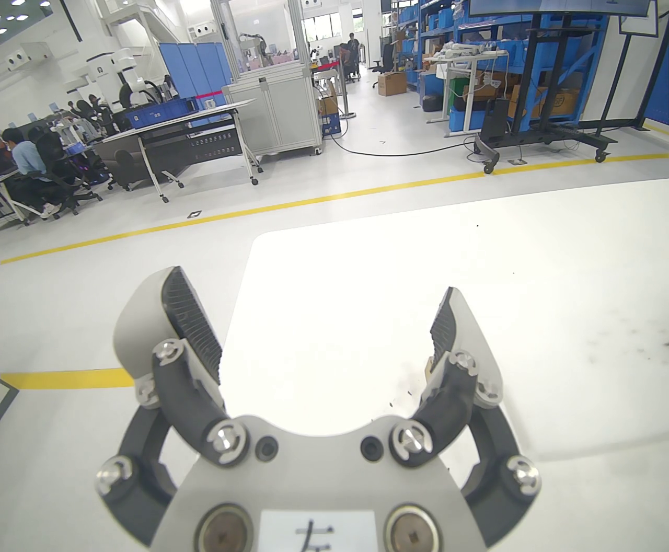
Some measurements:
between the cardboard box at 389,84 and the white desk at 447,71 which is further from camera the cardboard box
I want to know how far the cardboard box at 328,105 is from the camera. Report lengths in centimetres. 346.3 centimetres
